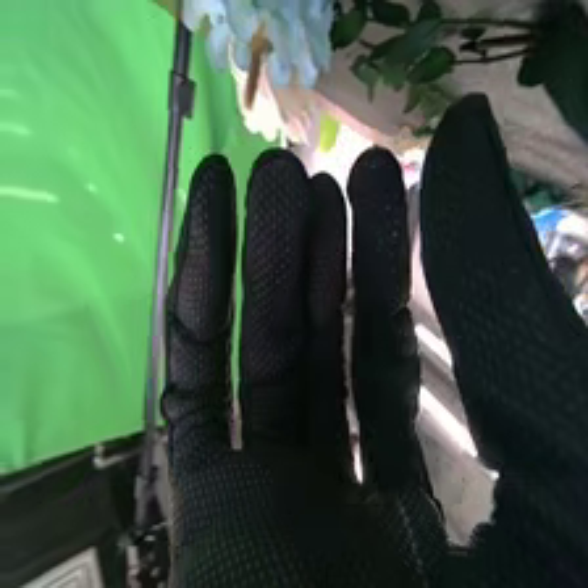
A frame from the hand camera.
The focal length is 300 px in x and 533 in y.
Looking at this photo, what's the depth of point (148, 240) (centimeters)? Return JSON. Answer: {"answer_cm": 126.9}
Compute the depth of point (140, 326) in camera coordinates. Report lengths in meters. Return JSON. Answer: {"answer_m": 1.337}
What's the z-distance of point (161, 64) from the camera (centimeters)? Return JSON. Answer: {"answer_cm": 114.0}
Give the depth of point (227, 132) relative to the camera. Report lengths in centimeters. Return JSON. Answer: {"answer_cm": 135.6}
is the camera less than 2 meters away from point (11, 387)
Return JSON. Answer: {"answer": true}
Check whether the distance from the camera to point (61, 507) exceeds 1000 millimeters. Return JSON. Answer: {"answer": true}
